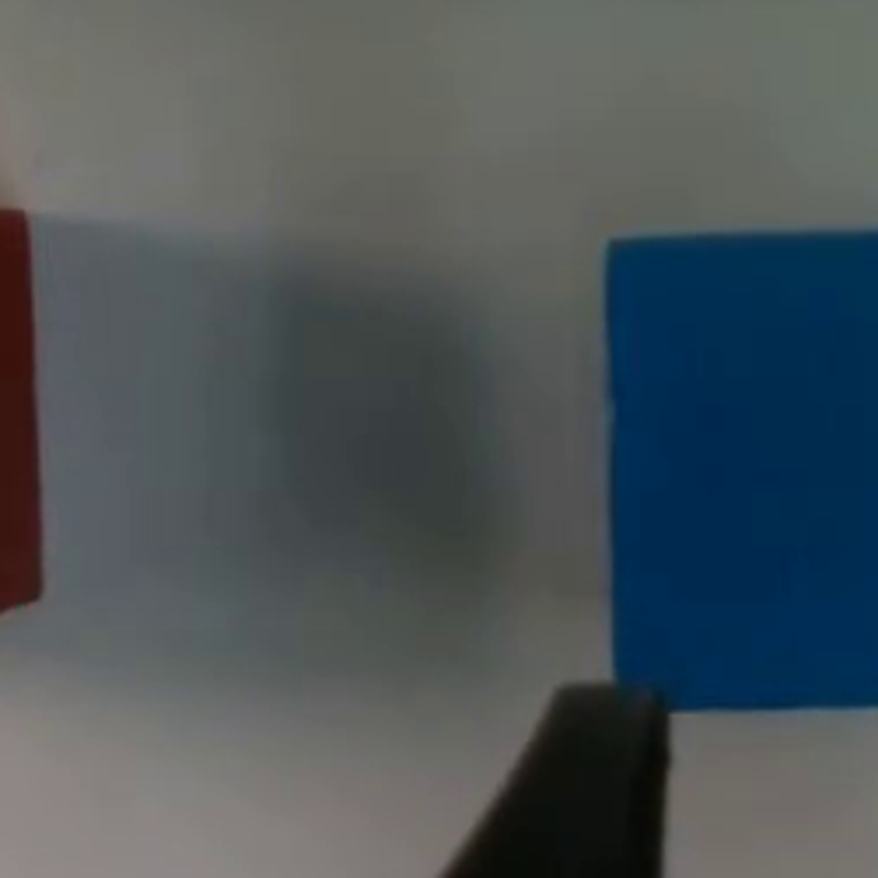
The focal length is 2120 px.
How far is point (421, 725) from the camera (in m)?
0.269
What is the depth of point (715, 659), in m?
0.217
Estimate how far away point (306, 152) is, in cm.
27.0
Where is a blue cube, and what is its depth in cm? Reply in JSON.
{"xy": [848, 411], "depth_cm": 21.7}
